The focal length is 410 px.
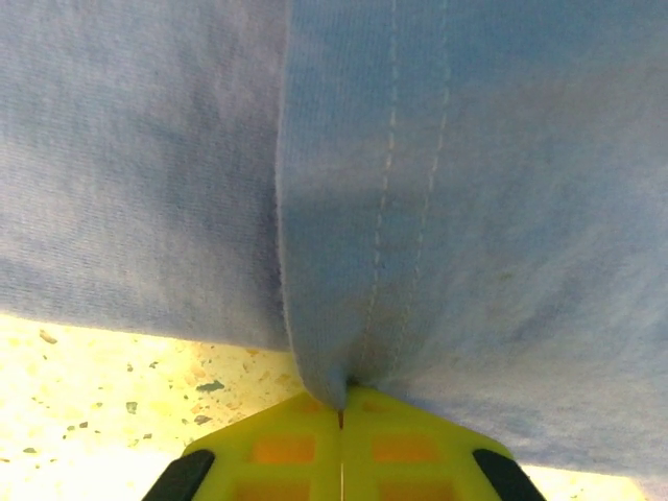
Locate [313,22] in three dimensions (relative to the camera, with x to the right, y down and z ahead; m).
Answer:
(-0.003, -0.037, 0.064)

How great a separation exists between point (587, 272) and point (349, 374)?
55 millimetres

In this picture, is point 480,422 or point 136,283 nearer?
point 136,283

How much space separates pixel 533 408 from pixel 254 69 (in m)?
0.096

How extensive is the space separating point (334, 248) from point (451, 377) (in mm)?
42

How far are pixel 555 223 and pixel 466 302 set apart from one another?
24mm

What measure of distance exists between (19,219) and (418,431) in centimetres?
7.8

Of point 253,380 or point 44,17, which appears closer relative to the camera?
point 44,17

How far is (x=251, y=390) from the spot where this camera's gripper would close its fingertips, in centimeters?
2.1

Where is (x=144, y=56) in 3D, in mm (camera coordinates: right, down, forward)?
(-30, -31, 64)

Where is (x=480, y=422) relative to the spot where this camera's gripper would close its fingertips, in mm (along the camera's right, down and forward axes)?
(34, 6, 7)

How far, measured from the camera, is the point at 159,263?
0.074m

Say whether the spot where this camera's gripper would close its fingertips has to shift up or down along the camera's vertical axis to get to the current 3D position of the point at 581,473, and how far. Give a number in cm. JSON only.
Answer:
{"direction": "down", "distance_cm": 2.4}

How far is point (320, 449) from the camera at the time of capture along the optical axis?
0.064m

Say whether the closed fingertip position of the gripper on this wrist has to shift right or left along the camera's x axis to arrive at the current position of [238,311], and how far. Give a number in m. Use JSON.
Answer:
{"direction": "left", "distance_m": 0.020}

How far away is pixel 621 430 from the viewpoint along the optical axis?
102 mm

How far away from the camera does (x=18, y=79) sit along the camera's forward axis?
0.063 metres

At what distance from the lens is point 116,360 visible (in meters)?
0.084

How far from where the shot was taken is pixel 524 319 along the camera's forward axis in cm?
8.7

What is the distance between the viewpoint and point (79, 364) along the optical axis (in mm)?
84

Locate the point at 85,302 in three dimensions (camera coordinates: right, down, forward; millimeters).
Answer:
(-47, 9, 76)

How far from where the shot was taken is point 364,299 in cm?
7.9

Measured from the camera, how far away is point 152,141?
0.224ft

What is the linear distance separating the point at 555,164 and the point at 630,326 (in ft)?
0.142
